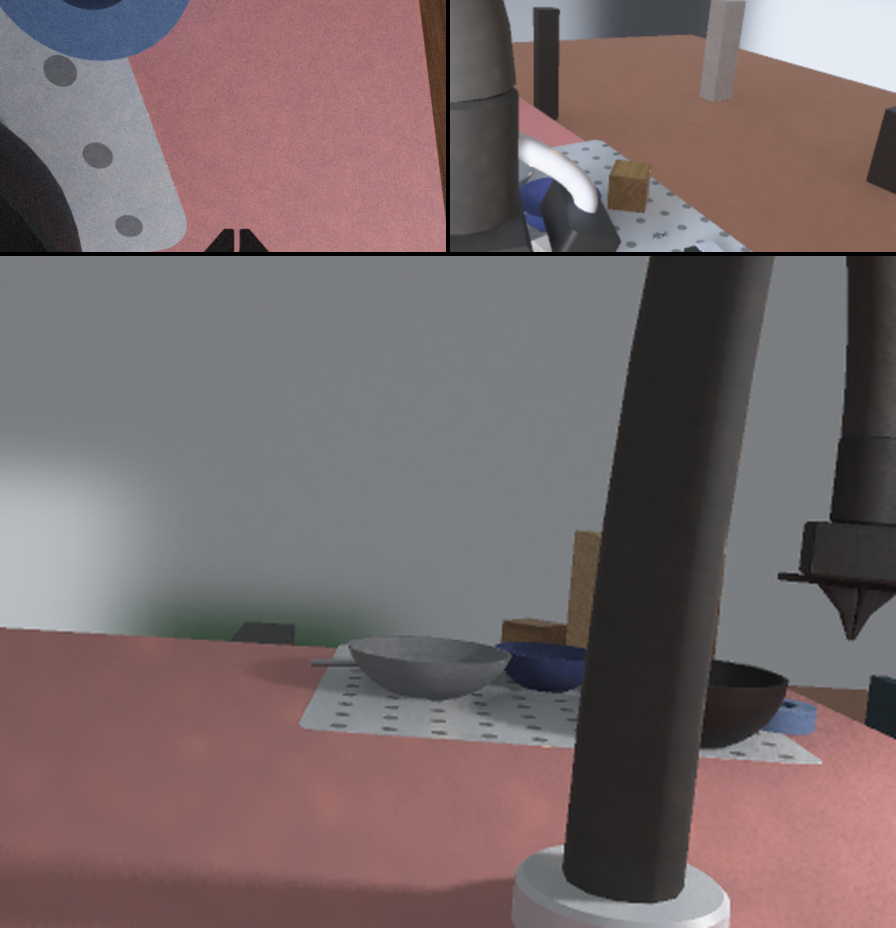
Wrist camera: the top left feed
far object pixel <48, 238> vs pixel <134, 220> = Pixel <134, 220>
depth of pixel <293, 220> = 184 mm
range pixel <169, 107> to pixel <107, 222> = 64 mm
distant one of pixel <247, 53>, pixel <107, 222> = Pixel <107, 222>
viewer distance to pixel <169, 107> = 162 mm
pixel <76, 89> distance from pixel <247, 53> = 66 mm
